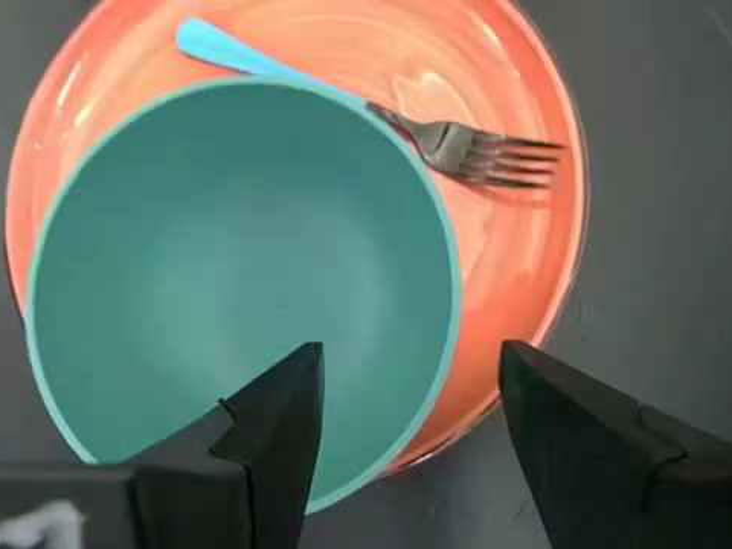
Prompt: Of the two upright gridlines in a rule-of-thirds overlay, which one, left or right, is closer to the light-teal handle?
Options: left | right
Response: left

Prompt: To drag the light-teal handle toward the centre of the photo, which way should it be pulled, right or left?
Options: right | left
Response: right

